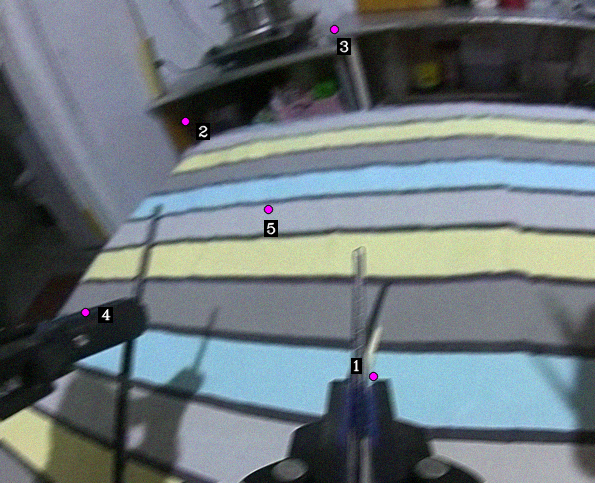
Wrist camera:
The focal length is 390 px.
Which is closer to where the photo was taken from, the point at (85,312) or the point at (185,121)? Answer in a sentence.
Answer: Checking the point at (85,312) against the point at (185,121), the one with less depth is the point at (85,312).
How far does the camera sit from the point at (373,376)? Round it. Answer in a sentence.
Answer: The depth at the point at (373,376) is 8 in.
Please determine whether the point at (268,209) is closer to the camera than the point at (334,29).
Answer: Yes.
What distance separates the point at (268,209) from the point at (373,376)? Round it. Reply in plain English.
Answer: Straight-line distance, the point at (268,209) to the point at (373,376): 8 in.
